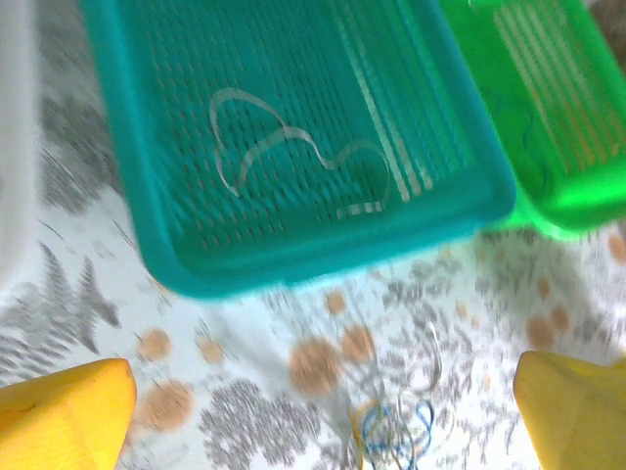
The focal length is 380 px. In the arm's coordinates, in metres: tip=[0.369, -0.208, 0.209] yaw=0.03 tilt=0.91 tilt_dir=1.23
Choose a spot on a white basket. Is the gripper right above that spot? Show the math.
White basket: at (18, 26)
Going straight down, the gripper lands at: (205, 382)
Gap right in the image ≈ -0.155 m
Gap up in the image ≈ 0.239 m
Image right, in the arm's axes = (cos(yaw), sin(yaw)) = (cos(0.03), sin(0.03)) = (1.000, 0.030)
Image up, in the arm's axes = (-sin(yaw), cos(yaw)) = (-0.030, 1.000)
Move = gap right × image right + gap up × image up = -0.155 × (1.000, 0.030) + 0.239 × (-0.030, 1.000) = (-0.162, 0.234) m
Target = tip + move = (0.369, -0.208) + (-0.162, 0.234) = (0.207, 0.026) m
Length of the move = √((-0.162)² + 0.234²) = 0.285 m
Lined up (within 0.02 m)? 0.285 ≥ 0.02, so no
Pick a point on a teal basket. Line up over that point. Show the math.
Teal basket: at (300, 141)
Going straight down, the gripper lands at: (205, 382)
Gap right in the image ≈ 0.063 m
Gap up in the image ≈ 0.200 m
Image right, in the arm's axes = (cos(yaw), sin(yaw)) = (cos(0.03), sin(0.03)) = (1.000, 0.030)
Image up, in the arm's axes = (-sin(yaw), cos(yaw)) = (-0.030, 1.000)
Move = gap right × image right + gap up × image up = 0.063 × (1.000, 0.030) + 0.200 × (-0.030, 1.000) = (0.057, 0.202) m
Target = tip + move = (0.369, -0.208) + (0.057, 0.202) = (0.426, -0.006) m
Length of the move = √(0.057² + 0.202²) = 0.210 m
Lined up before moving (within 0.02 m)? 0.210 ≥ 0.02, so no
